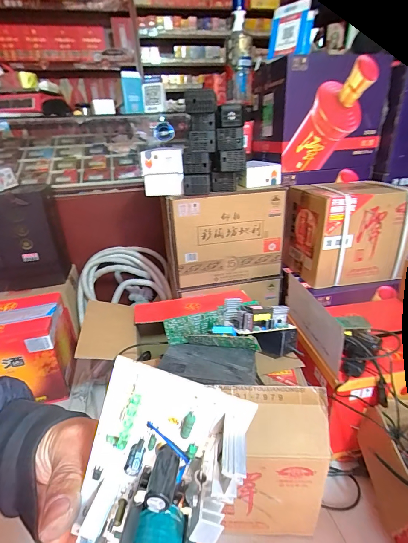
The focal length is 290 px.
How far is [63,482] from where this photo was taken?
0.587ft

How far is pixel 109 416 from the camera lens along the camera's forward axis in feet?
0.511

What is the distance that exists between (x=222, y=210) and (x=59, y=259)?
2.132 ft

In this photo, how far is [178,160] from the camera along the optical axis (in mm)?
856

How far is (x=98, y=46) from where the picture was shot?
74.11 inches

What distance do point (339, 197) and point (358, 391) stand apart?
0.501 m

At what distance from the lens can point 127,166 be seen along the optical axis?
50.74 inches

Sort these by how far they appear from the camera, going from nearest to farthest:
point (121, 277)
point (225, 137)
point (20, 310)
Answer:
point (225, 137) → point (20, 310) → point (121, 277)

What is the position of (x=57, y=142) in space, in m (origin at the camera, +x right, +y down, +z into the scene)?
(-0.682, -0.598, 1.370)

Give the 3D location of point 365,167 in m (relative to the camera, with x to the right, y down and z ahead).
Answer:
(0.567, -0.366, 1.034)

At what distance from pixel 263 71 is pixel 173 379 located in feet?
3.946

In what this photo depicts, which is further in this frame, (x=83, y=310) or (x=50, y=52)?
(x=50, y=52)

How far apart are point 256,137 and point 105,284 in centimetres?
92.2

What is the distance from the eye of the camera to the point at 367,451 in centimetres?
68.6

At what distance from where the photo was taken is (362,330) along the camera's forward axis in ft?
2.421

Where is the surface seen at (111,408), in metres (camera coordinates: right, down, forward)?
(-0.049, 0.072, 0.154)

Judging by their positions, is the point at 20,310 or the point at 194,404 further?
the point at 20,310

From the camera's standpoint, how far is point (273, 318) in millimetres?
678

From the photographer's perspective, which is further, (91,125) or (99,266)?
(91,125)

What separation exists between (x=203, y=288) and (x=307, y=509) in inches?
25.66

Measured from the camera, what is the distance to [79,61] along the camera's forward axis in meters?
1.877

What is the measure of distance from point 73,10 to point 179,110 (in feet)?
4.137

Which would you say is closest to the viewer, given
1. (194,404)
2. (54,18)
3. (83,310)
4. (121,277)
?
(194,404)
